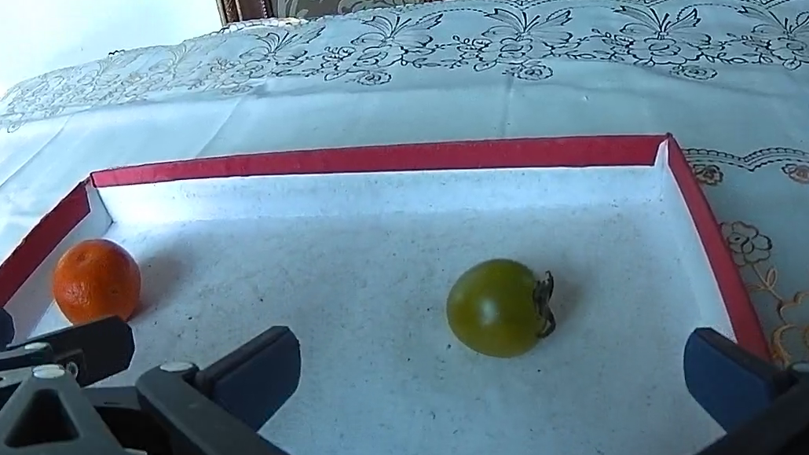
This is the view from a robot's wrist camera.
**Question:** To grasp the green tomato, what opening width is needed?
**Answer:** 3.4 cm.

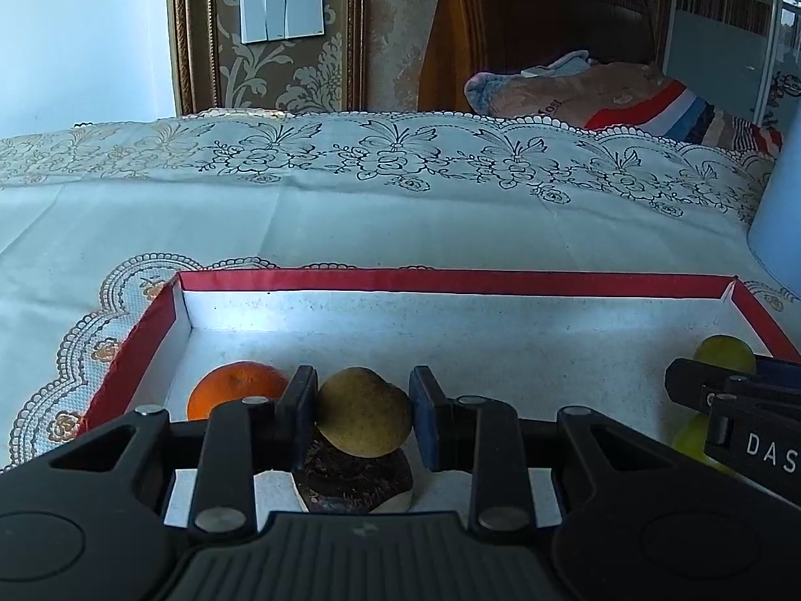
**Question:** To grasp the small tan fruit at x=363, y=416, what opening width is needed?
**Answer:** 2.9 cm.

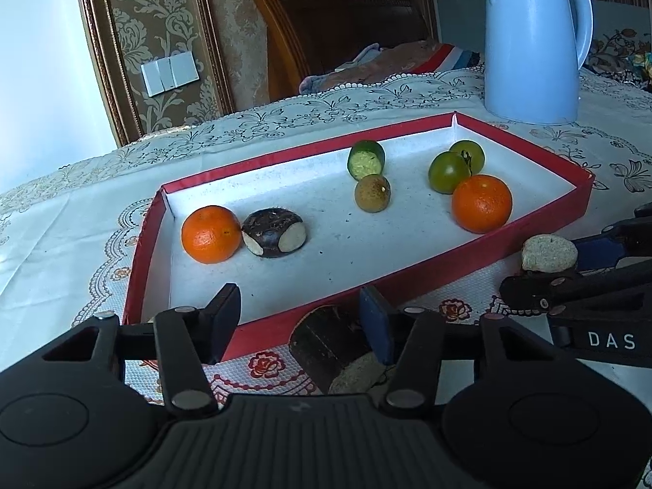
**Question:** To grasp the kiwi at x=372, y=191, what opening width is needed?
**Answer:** 2.7 cm.

